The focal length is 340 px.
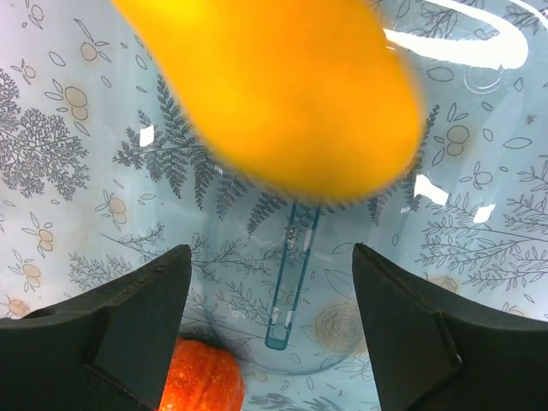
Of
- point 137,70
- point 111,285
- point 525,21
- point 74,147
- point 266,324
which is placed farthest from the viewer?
point 266,324

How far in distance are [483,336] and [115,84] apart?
172 mm

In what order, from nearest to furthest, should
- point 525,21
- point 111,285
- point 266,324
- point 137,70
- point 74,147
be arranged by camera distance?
point 111,285 < point 525,21 < point 137,70 < point 74,147 < point 266,324

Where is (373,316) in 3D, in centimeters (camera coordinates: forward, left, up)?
(11.8, -3.5, -3.8)

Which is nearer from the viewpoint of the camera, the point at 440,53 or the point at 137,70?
the point at 440,53

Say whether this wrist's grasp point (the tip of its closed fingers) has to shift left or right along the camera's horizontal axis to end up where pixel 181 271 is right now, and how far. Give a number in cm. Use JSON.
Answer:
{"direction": "left", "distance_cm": 3.5}

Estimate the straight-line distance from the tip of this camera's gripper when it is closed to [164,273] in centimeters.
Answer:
5.0

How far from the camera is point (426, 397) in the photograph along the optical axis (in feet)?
0.255

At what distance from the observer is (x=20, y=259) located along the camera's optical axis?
0.731 ft

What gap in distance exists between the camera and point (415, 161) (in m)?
0.152

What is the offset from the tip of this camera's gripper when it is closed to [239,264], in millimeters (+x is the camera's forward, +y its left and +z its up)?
(44, 19, -12)

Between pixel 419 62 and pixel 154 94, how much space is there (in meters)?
0.118

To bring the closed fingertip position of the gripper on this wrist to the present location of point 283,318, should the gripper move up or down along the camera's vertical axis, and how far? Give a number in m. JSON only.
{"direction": "down", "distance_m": 0.048}

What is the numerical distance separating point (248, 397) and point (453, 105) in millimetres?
231

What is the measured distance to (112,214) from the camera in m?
0.193

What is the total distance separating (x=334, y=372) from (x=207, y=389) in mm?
83

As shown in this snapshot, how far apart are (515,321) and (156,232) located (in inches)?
6.77

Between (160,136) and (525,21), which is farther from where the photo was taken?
(160,136)

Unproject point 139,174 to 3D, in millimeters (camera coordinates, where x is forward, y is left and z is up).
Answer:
(179, 71, 19)

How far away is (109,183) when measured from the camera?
0.604 ft

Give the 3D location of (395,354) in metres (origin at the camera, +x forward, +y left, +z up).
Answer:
(0.097, -0.035, -0.042)

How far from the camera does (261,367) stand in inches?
9.00

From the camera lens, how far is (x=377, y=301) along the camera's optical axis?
0.372ft

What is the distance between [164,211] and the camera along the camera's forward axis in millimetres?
186

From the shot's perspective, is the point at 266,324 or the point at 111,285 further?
the point at 266,324

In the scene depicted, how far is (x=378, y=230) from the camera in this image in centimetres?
17.0

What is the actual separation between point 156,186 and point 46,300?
0.137m
